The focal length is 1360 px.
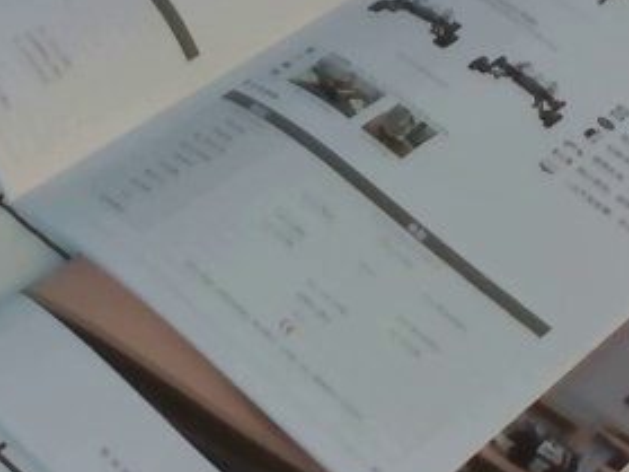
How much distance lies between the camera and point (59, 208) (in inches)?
21.94

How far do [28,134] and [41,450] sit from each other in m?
0.15

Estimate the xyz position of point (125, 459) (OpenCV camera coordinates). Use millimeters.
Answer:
(-67, 79, 479)

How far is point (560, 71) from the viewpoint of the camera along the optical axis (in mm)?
648

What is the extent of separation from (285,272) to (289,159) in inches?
2.49

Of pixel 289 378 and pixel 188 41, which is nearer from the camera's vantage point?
pixel 289 378

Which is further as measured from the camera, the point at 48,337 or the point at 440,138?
the point at 440,138

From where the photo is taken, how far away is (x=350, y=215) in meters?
0.57

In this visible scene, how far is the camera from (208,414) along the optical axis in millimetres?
495

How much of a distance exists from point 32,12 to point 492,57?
0.21 m

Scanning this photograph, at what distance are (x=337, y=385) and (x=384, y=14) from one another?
0.728 ft

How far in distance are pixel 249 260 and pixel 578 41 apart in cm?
21.7

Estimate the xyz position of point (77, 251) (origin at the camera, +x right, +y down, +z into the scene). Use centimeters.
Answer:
(-9.5, 0.6, 54.4)

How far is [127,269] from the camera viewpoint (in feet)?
1.75

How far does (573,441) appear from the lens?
0.51m

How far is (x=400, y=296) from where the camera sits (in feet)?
1.78

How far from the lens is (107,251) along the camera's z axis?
54.0cm

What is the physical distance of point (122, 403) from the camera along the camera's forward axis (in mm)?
494

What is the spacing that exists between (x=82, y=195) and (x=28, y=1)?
92mm

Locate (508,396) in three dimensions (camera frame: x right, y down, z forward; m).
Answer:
(0.073, 0.061, 0.517)
